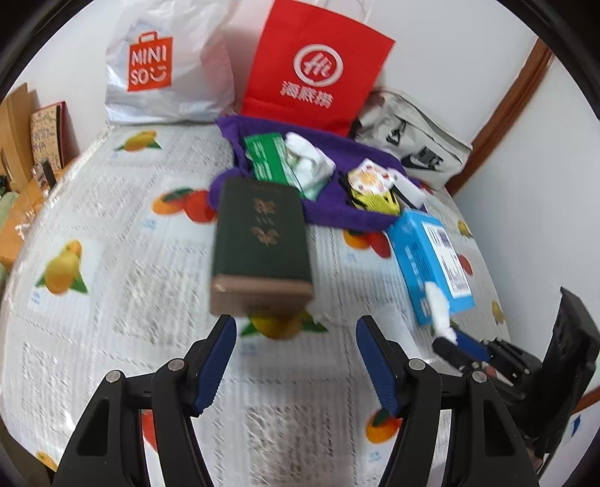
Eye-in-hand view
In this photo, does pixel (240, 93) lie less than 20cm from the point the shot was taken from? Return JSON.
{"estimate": false}

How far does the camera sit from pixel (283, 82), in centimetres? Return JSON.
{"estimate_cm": 32.6}

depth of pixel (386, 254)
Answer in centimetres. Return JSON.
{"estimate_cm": 31.4}

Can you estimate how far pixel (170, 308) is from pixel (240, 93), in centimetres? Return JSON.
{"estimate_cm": 41.9}

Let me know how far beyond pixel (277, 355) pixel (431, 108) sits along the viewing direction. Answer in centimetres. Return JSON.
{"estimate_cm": 26.8}

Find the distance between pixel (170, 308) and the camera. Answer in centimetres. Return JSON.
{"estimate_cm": 18.1}

